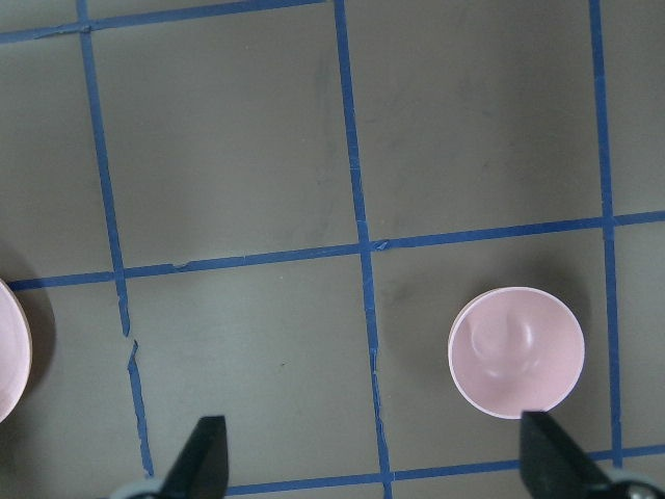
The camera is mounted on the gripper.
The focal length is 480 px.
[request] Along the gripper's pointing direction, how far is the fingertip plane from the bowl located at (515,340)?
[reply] 0.302 meters more.
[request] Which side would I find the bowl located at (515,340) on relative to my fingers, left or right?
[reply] Easy: right.
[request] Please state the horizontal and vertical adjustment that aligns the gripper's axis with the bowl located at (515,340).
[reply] Move the gripper 0.160 meters right and 0.060 meters down.
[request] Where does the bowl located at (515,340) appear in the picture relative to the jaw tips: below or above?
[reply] The bowl located at (515,340) appears above the jaw tips in the picture.
